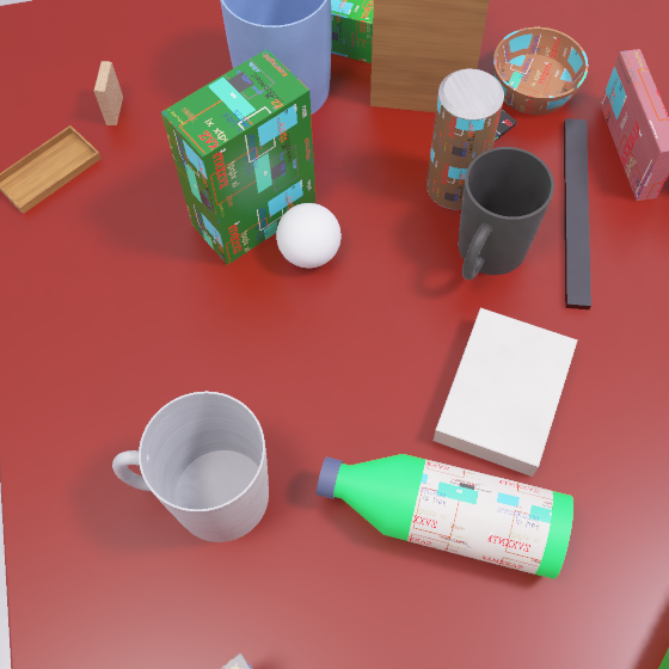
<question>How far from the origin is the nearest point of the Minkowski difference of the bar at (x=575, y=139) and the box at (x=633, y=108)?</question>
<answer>0.8 inches</answer>
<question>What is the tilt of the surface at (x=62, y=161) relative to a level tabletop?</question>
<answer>0 degrees</answer>
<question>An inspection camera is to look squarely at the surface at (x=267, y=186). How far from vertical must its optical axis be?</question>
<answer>90 degrees</answer>
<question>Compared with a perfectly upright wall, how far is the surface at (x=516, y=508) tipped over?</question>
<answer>84 degrees</answer>
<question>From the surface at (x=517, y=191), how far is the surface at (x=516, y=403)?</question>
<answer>7.6 inches</answer>
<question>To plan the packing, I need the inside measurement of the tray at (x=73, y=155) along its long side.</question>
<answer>3.5 inches</answer>
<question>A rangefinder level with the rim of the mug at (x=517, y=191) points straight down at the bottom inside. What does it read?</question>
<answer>3.7 inches</answer>
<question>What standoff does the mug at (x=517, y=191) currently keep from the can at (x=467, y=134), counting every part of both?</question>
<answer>0.3 inches</answer>
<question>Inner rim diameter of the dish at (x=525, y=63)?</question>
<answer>3.4 inches</answer>
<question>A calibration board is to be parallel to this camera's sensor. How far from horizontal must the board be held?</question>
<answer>27 degrees</answer>
